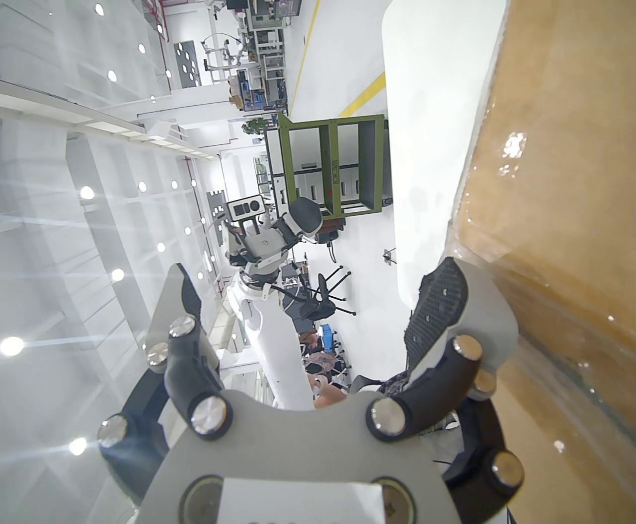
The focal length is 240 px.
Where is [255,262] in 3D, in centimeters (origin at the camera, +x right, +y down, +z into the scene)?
(-7.5, 1.5, 33.5)

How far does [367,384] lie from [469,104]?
1049 millimetres

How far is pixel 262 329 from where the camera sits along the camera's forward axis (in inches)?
18.25

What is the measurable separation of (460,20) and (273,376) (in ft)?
2.090

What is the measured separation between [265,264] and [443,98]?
352 millimetres

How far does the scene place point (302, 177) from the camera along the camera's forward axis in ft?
6.160

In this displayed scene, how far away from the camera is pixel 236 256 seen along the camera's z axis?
335 mm

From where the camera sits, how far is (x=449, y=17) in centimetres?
27.1

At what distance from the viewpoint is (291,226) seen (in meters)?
0.348

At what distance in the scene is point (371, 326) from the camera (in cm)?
266.8

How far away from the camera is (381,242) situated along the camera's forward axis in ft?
6.922

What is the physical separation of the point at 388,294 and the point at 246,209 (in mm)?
1953

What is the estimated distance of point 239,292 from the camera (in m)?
0.429

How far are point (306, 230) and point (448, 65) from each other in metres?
0.296

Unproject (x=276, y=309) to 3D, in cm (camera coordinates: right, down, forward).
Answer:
(-6.4, 11.3, 46.3)

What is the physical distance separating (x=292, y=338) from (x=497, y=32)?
53.8 centimetres

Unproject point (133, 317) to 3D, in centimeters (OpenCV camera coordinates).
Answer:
(-350.3, 132.3, 463.6)

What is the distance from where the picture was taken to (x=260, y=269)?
1.179ft
